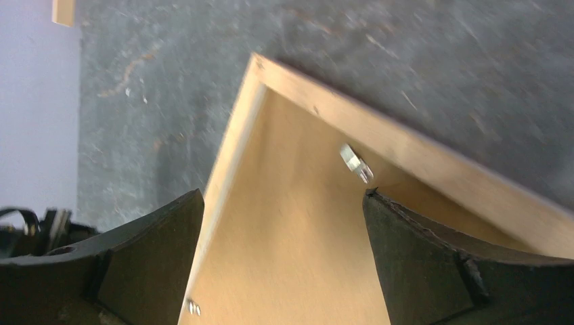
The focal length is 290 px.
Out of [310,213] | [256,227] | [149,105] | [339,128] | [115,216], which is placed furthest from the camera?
[115,216]

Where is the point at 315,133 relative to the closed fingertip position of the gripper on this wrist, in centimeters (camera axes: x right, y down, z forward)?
(1.9, -3.5, 2.7)

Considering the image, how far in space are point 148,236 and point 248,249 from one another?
13.7 cm

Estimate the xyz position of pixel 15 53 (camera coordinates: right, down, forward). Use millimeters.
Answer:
(-430, -175, 464)

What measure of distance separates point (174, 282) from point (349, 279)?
100mm

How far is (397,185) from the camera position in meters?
0.147

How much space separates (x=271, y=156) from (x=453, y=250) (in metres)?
0.138

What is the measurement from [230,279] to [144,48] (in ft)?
0.879

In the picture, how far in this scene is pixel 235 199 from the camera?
0.225 m

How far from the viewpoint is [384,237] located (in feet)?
0.383

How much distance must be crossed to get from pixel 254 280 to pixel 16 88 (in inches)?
21.00

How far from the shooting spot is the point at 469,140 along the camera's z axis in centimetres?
13.4

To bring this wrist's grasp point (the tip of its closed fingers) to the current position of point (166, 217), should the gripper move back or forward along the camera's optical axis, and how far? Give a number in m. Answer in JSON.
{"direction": "back", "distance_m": 0.046}

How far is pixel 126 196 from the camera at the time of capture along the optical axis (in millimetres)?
377

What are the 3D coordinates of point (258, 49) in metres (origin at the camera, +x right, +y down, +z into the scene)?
(-0.020, -0.085, 0.216)

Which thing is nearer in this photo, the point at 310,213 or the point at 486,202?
the point at 486,202

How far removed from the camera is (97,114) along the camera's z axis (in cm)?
42.6

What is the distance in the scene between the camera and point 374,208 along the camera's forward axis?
0.422 ft

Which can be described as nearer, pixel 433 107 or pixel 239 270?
pixel 433 107

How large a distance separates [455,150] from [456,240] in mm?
70

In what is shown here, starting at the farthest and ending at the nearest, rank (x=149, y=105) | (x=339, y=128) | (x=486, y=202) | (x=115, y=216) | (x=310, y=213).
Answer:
(x=115, y=216)
(x=149, y=105)
(x=310, y=213)
(x=339, y=128)
(x=486, y=202)

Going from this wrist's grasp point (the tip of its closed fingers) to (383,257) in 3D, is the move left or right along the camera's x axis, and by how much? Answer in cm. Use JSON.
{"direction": "right", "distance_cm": 4.1}

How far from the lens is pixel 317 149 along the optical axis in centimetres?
17.5

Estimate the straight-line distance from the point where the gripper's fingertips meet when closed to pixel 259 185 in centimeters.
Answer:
6.1

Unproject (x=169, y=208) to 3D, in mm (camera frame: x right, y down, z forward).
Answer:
(-45, 18, 114)

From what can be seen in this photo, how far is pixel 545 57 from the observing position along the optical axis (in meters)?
0.117

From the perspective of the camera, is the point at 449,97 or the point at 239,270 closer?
the point at 449,97
